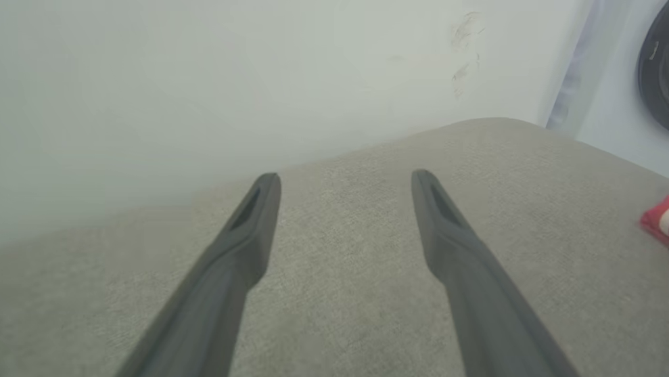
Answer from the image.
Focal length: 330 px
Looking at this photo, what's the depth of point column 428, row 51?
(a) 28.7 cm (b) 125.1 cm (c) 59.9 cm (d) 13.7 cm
(c)
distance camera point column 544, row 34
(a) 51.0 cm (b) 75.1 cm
(b)
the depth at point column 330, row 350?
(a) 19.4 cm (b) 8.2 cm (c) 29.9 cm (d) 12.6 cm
(a)
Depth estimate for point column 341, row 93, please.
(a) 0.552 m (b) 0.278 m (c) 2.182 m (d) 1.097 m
(a)
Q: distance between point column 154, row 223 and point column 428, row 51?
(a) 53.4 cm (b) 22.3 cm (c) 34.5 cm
(a)
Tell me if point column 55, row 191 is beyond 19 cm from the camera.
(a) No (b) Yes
(b)
